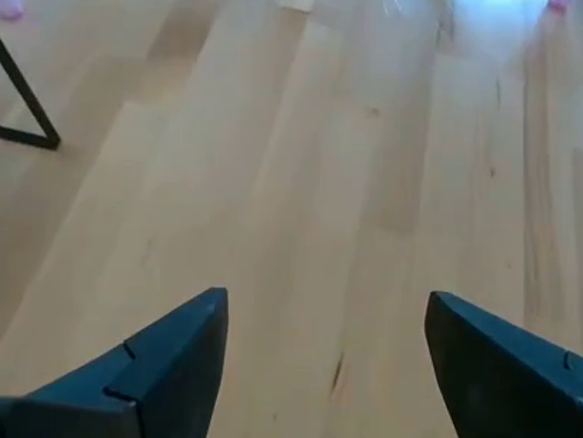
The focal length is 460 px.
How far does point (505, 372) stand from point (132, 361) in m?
0.057

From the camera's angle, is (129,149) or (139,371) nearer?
(139,371)

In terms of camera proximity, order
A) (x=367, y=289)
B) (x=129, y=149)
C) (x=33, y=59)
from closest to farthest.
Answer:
1. (x=367, y=289)
2. (x=129, y=149)
3. (x=33, y=59)

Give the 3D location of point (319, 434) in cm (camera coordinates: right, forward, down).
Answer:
(1.9, 31.2, 14.8)

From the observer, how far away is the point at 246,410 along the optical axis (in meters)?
0.316

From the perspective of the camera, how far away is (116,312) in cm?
34.0

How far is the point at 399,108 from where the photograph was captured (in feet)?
1.497

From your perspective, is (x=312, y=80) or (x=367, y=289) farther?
(x=312, y=80)

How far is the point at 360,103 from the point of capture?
0.454 meters

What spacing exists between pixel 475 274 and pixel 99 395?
0.365 m

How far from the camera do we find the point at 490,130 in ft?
1.484

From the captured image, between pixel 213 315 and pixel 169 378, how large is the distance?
23mm

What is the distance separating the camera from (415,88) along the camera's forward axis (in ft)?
1.543

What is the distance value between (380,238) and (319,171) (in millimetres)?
81

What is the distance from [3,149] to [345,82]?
12.60 inches

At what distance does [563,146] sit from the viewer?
17.78 inches

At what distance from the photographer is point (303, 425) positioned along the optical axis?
31.4cm

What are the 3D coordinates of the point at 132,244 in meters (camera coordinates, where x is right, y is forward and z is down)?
(-0.127, 0.367, 0.020)

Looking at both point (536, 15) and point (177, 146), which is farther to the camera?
point (536, 15)

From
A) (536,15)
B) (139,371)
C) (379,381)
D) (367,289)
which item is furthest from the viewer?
(536,15)

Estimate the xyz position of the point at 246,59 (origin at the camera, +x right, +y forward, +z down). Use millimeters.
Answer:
(-46, 470, -160)

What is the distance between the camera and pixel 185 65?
0.460 metres

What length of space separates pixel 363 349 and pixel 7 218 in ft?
0.986
